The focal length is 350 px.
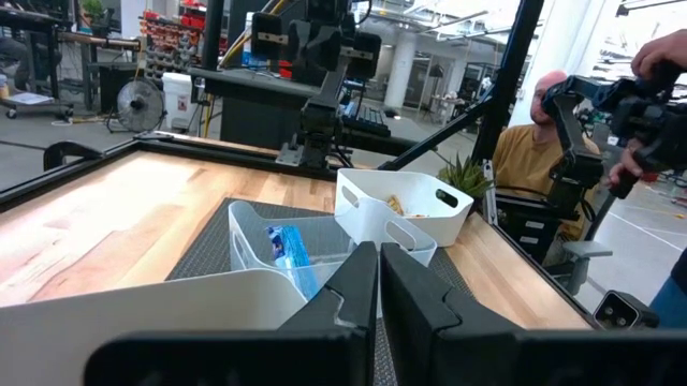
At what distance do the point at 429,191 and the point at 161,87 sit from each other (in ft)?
9.57

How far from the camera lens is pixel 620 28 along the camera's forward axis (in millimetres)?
3017

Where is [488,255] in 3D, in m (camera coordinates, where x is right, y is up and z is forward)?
(0.227, -0.095, 0.553)

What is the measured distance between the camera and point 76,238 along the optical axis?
410 mm

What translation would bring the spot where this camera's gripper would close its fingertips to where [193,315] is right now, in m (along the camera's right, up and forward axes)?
(-0.117, -0.065, 0.132)

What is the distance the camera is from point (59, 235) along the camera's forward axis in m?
0.41

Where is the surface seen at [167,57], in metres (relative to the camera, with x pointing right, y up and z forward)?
(-1.506, 1.176, 2.908)

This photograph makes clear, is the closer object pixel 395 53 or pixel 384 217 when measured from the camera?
pixel 384 217

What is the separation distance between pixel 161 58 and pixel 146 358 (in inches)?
136.94

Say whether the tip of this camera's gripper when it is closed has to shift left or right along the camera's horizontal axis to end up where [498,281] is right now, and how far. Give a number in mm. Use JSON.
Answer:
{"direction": "right", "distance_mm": 207}

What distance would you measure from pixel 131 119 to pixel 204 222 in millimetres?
2810

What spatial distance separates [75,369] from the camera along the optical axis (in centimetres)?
21.3

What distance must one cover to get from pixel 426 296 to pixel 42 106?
3811 millimetres

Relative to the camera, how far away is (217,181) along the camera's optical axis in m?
0.61

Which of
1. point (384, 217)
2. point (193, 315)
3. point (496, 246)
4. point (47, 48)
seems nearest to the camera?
point (193, 315)

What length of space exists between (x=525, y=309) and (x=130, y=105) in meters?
3.13

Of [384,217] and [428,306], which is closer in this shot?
[428,306]

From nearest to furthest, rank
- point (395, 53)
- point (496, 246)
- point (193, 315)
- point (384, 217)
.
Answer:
1. point (193, 315)
2. point (384, 217)
3. point (496, 246)
4. point (395, 53)

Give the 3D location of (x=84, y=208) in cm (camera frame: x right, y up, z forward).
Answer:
(-35.8, -1.6, 46.9)

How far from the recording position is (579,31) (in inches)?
113.91

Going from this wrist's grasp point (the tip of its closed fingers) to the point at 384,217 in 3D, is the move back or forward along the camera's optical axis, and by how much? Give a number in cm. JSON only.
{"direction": "forward", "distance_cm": 32.7}

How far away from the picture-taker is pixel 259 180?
2.134ft

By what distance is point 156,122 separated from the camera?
281.1cm

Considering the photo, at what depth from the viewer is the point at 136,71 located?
2944 millimetres

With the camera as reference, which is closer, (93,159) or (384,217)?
(384,217)

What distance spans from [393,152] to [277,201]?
1.166ft

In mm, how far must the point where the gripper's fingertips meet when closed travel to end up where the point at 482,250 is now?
507
